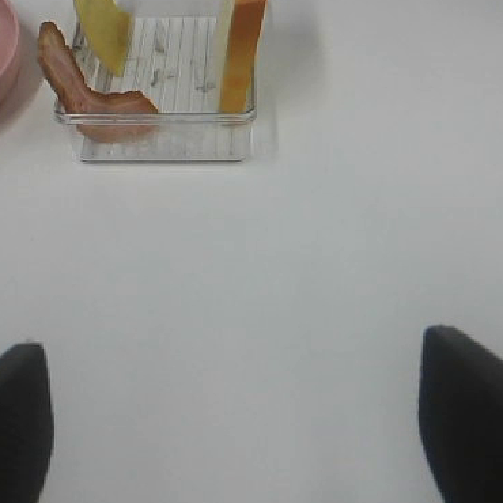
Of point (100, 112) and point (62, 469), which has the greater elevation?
Point (100, 112)
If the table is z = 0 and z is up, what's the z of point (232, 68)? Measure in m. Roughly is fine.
0.06 metres
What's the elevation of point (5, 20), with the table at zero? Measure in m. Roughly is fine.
0.02 metres
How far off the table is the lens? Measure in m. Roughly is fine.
0.35 metres
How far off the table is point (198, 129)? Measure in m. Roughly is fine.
0.03 metres
